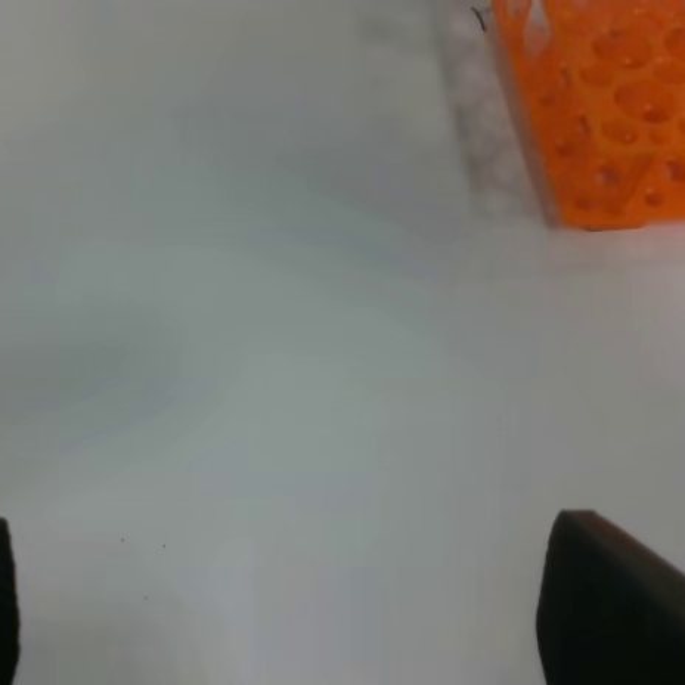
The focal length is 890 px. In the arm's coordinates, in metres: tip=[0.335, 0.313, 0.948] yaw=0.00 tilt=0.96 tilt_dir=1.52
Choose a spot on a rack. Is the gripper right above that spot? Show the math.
Rack: at (617, 111)
Where the gripper would land: below the image
Error right in the image ≈ 0.177 m
Error up in the image ≈ 0.274 m
Image right, in the arm's axes = (cos(yaw), sin(yaw)) = (cos(0.00), sin(0.00)) = (1.000, 0.000)
Image up, in the arm's axes = (-sin(yaw), cos(yaw)) = (0.000, 1.000)
Move = error right · image right + error up · image up = 0.177 · (1.000, 0.000) + 0.274 · (0.000, 1.000) = (0.177, 0.274) m
New position = tip + move = (0.335, 0.313) + (0.177, 0.274) = (0.512, 0.587) m
Distance to move = √(0.177² + 0.274²) = 0.326 m
Lined up (within 0.02 m)? 0.326 ≥ 0.02, so no
